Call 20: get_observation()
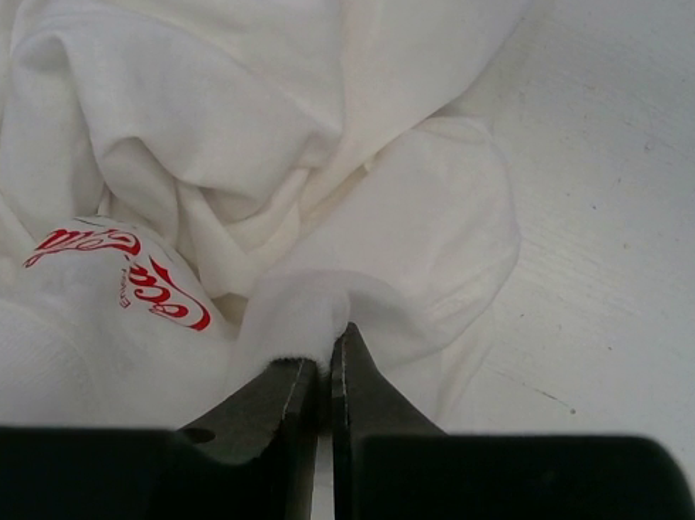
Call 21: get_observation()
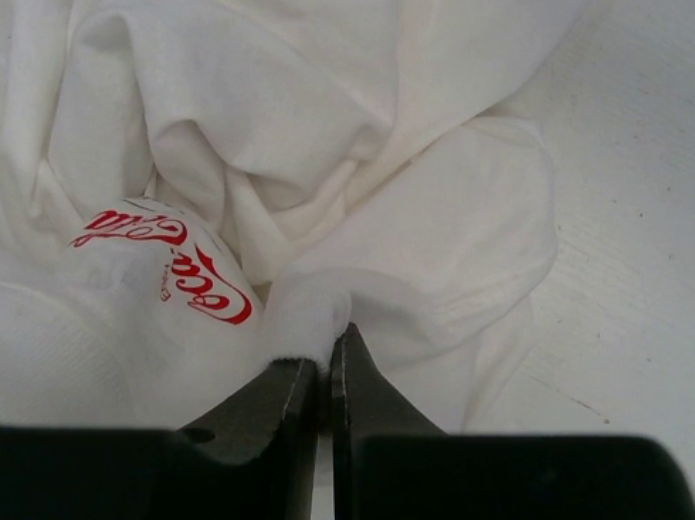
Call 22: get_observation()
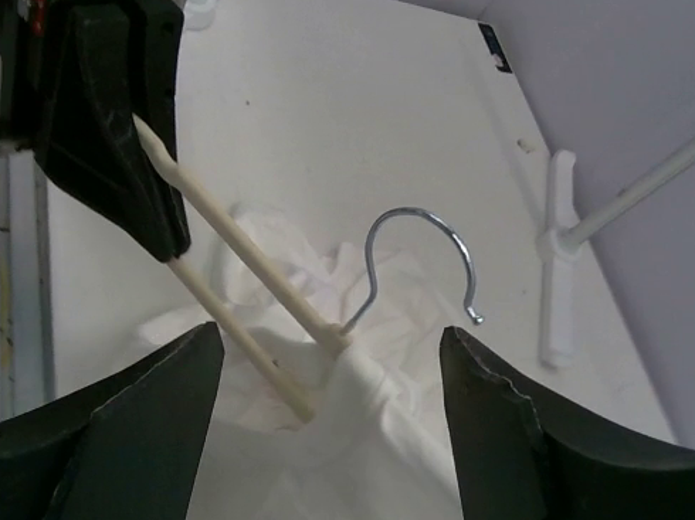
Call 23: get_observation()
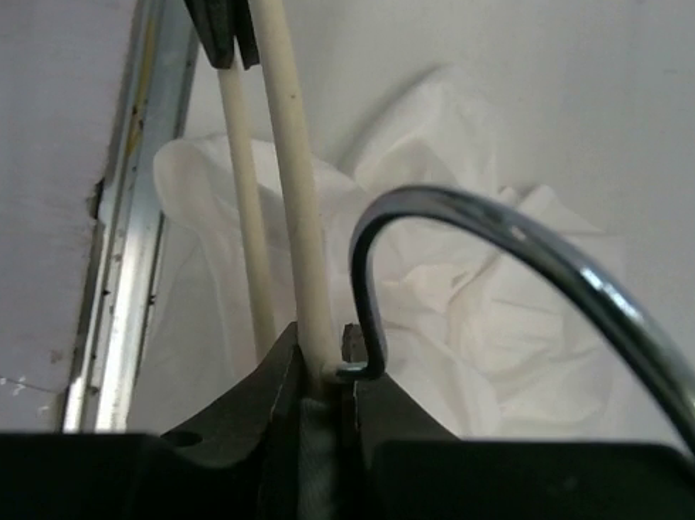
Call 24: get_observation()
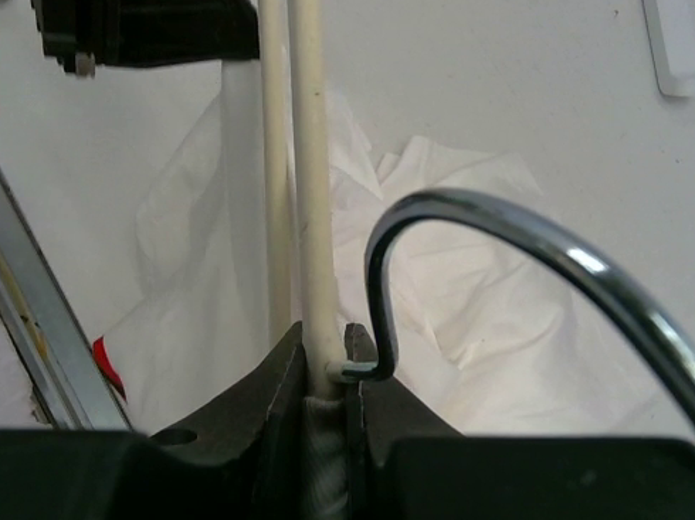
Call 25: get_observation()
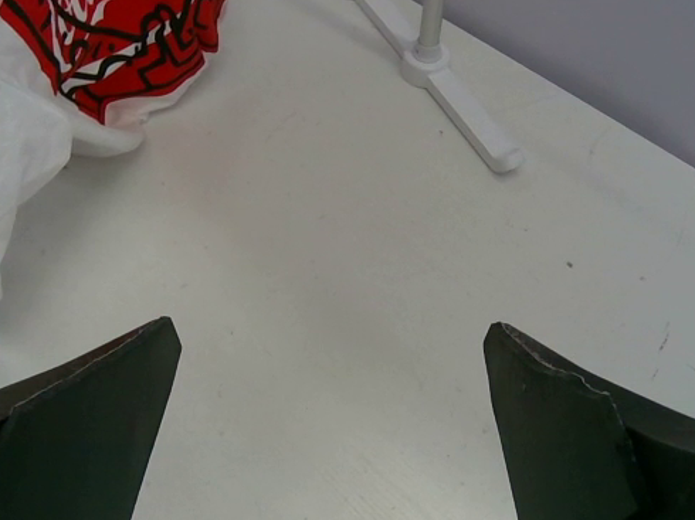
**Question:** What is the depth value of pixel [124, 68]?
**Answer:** 55.5 centimetres

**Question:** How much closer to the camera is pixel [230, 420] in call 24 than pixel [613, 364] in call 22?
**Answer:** 61.4 centimetres

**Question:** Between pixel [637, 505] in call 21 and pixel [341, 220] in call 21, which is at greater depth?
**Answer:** Pixel [341, 220] in call 21

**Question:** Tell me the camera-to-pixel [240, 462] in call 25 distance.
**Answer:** 44.0 centimetres

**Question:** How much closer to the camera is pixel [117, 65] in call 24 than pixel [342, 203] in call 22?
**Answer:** 40.1 centimetres

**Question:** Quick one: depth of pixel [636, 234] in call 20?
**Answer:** 26.3 centimetres

